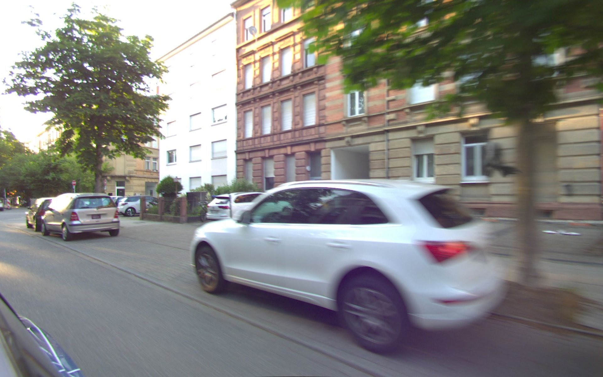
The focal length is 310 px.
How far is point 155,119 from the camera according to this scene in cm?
1628

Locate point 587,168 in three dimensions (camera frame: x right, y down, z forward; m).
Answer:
(9.96, -0.63, 10.75)

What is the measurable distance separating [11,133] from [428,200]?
74344mm

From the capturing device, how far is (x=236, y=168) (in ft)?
77.8

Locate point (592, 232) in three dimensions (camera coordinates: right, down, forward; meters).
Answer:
(8.48, 1.24, 8.98)

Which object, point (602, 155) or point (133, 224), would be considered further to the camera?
point (133, 224)

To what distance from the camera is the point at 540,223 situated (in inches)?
155

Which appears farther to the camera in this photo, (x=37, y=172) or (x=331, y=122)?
(x=37, y=172)

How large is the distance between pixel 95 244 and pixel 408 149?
13.1m

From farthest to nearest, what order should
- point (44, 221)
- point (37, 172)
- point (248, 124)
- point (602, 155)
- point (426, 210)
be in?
1. point (37, 172)
2. point (248, 124)
3. point (44, 221)
4. point (602, 155)
5. point (426, 210)

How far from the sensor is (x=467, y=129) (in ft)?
43.5

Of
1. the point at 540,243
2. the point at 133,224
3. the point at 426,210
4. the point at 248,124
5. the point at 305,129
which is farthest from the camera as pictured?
the point at 248,124

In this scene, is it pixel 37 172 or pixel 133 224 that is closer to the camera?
pixel 133 224

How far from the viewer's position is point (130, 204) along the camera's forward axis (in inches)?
871

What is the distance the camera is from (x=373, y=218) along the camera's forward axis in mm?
3168

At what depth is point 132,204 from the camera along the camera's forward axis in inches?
875

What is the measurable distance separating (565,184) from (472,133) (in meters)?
3.71

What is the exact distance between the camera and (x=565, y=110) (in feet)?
36.5

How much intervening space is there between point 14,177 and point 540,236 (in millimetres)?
54273

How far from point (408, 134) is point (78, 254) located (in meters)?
13.5

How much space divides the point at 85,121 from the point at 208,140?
12101mm

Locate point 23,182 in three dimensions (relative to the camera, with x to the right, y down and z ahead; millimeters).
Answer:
(-34136, -593, 39178)

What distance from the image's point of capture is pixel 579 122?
10.9 metres
